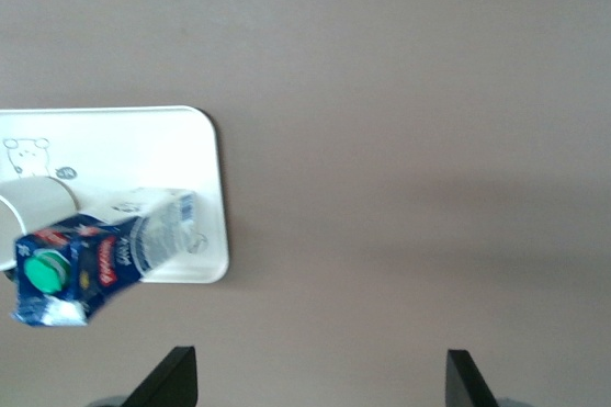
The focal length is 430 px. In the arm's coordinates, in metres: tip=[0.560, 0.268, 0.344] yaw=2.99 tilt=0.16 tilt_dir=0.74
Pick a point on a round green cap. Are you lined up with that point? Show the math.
Round green cap: pixel (47, 269)
Going straight down, the gripper lands at: (371, 186)
Gap right in the image ≈ -0.245 m
Gap up in the image ≈ -0.028 m
Image right, in the arm's axes = (cos(yaw), sin(yaw)) = (cos(2.99), sin(2.99)) = (-0.989, 0.151)
Image up, in the arm's axes = (-sin(yaw), cos(yaw)) = (-0.151, -0.989)
Move = gap right × image right + gap up × image up = -0.245 × (-0.989, 0.151) + (-0.028) × (-0.151, -0.989) = (0.247, -0.009) m
Goal = tip + move = (0.560, 0.268) + (0.247, -0.009) = (0.807, 0.259) m
Length of the move = √(0.247² + (-0.009)²) = 0.247 m
Lined up (within 0.02 m)? 0.247 ≥ 0.02, so no
